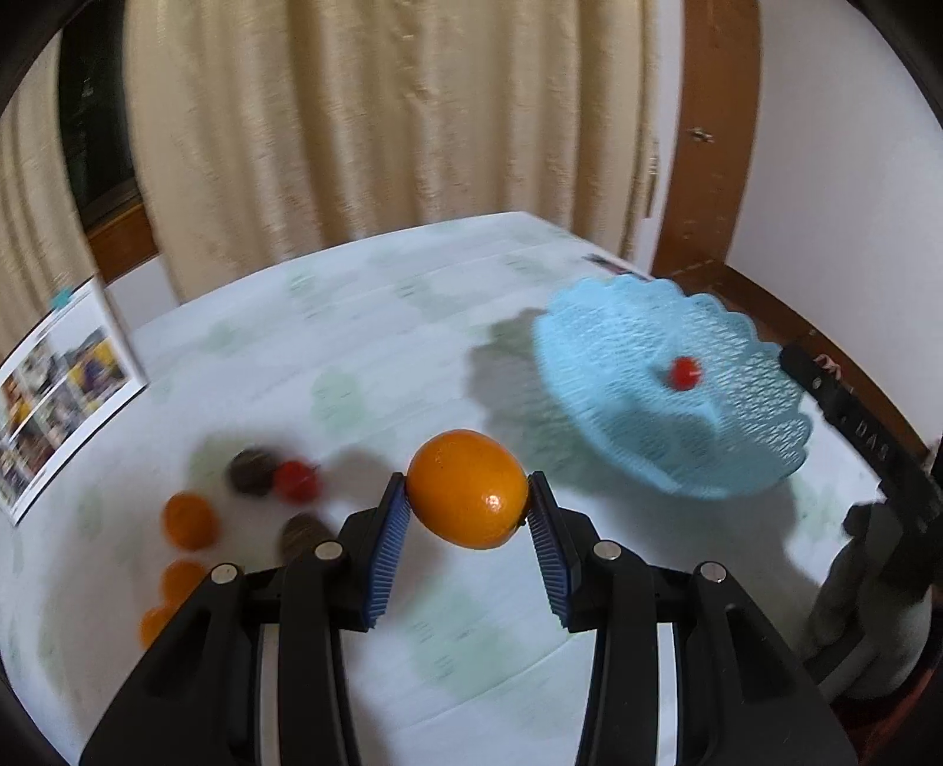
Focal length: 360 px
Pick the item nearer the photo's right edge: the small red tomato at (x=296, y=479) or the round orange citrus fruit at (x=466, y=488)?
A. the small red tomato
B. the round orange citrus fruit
B
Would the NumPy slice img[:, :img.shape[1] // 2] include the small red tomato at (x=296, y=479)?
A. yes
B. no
A
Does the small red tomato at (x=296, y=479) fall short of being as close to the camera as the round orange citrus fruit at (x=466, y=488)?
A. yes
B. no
A
